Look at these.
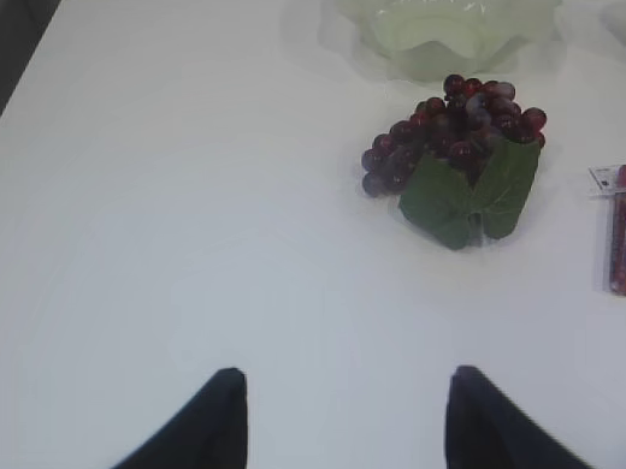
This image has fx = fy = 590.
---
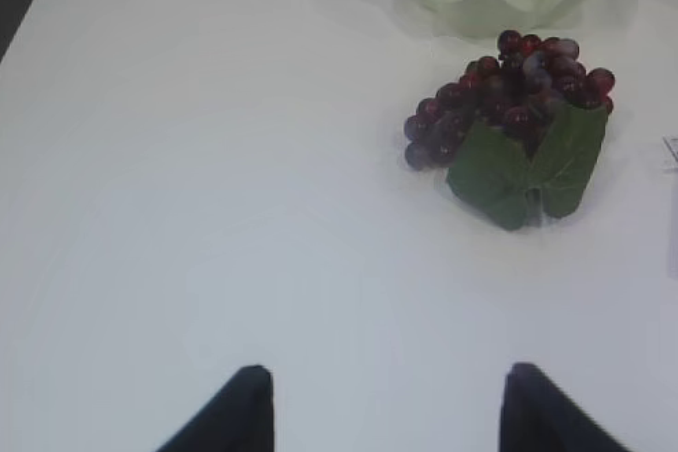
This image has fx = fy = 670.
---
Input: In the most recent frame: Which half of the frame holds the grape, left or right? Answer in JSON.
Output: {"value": "right"}
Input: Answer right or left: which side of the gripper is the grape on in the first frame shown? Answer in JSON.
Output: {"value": "right"}
